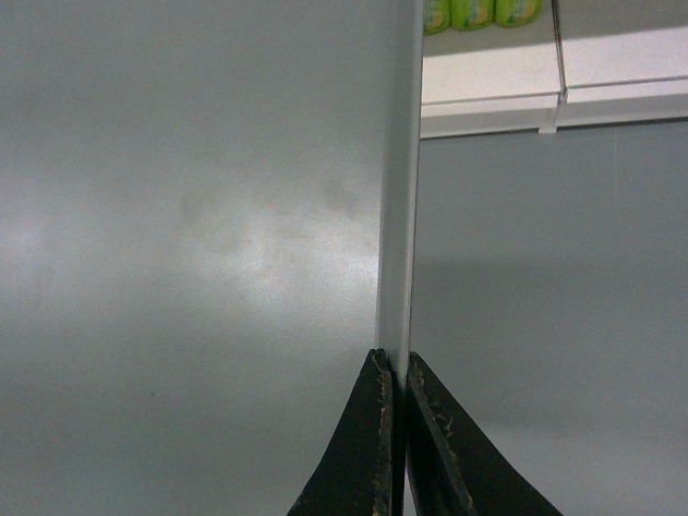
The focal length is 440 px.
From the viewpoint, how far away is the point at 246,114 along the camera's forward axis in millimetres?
124

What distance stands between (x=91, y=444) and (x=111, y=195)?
0.072 metres

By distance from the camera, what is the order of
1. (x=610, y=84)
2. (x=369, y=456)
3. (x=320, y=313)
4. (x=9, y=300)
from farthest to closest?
(x=610, y=84) → (x=9, y=300) → (x=320, y=313) → (x=369, y=456)

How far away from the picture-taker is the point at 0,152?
0.135 meters

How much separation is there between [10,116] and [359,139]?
11.5cm

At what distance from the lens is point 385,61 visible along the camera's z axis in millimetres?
116

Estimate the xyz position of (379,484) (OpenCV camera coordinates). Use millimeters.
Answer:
(5, 32, 60)

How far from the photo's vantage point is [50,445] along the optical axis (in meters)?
0.128

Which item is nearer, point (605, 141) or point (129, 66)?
point (129, 66)

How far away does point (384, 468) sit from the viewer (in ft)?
0.207

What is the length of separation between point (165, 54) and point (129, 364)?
91 millimetres

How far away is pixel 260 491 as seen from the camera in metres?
0.112

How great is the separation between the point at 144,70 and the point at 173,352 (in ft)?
0.276

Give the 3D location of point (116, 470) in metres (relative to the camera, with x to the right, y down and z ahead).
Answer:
(-0.065, 0.061, 0.124)

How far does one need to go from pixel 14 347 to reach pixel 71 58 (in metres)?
0.091

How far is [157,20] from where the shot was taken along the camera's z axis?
0.133m

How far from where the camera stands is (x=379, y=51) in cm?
11.7

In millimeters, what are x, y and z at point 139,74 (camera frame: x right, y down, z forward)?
(-61, -55, 133)

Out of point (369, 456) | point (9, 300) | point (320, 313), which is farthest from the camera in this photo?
point (9, 300)

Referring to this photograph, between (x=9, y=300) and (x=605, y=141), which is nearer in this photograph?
(x=9, y=300)

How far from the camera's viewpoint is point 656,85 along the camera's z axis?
34.45 inches

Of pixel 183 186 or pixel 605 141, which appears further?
pixel 605 141

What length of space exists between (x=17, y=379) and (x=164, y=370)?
4.9cm
